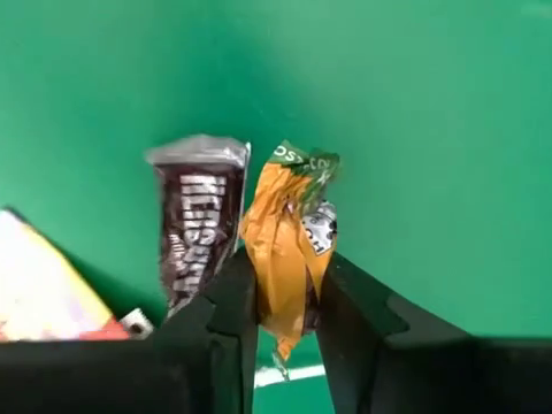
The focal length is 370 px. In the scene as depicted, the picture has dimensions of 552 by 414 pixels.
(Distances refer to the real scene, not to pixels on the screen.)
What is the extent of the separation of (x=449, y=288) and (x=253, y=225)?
10.5cm

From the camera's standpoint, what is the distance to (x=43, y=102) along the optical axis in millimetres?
108

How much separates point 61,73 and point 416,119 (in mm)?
114

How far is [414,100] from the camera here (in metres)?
0.13

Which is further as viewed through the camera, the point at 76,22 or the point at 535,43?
the point at 535,43

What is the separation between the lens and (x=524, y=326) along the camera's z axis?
0.567 feet

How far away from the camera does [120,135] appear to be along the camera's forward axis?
0.12 meters

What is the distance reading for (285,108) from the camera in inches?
4.76

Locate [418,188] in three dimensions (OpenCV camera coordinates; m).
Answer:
(0.050, -0.007, 0.139)

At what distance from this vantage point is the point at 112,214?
0.12 metres

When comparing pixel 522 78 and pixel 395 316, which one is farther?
pixel 522 78

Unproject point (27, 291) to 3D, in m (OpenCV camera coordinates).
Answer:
(-0.089, 0.030, 0.125)

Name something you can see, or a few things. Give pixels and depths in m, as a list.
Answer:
- dark-wrapped bar (193, 219): 0.120 m
- orange-wrapped candy (286, 240): 0.090 m

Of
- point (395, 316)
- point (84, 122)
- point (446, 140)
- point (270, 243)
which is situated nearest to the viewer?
point (395, 316)

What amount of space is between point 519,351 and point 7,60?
0.13 metres

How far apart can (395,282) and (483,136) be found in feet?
0.20

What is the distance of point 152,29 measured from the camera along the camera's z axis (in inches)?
4.17

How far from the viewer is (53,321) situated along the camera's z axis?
0.416ft
